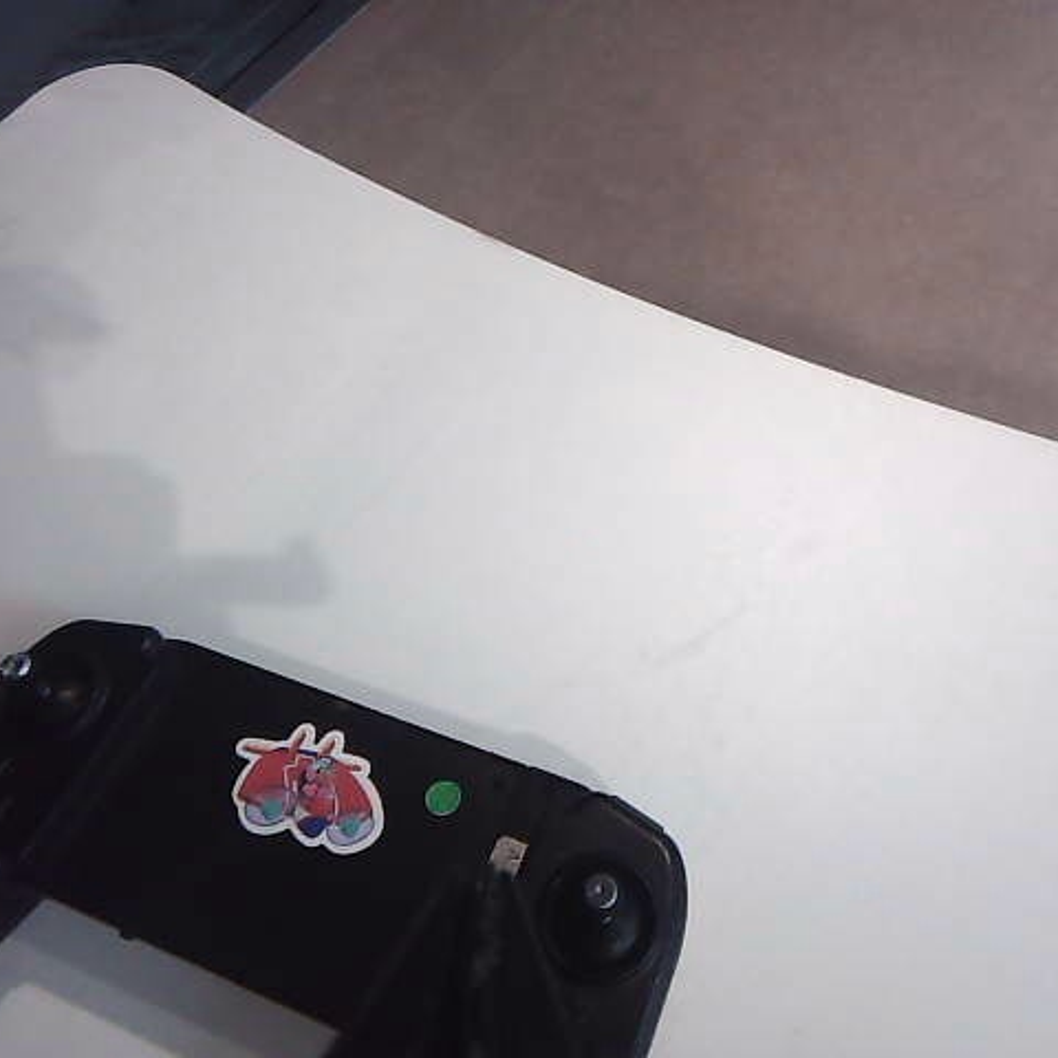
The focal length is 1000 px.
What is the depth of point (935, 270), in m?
1.198
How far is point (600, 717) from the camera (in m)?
0.321
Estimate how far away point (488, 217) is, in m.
1.301
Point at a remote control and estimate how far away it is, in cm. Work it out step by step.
Location: (192, 847)
Edge pixels: (254, 992), (310, 686)
Size in pixels = √((310 - 254)² + (992 - 686)²) = 311 px
Real size ≈ 8.5 cm
Depth = focal length × real size / size in pixels = 1000 × 8.5 / 311 = 27.3 cm
